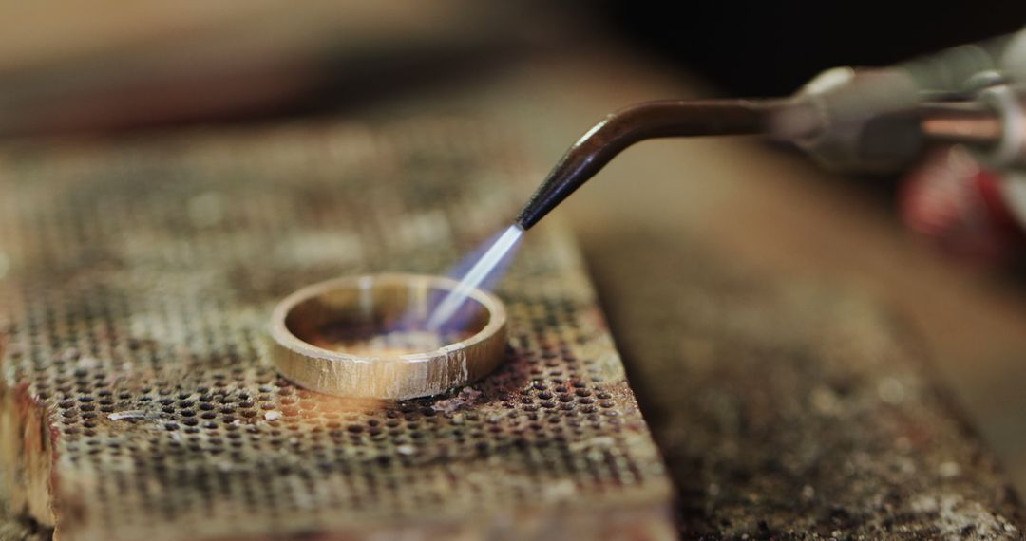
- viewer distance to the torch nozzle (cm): 14.3
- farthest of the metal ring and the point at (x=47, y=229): point at (x=47, y=229)
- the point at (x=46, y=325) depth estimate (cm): 16.2
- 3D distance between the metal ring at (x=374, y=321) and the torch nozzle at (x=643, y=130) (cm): 3.4
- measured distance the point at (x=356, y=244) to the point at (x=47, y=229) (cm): 3.7
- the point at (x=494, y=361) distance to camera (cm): 14.8
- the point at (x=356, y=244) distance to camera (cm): 18.7
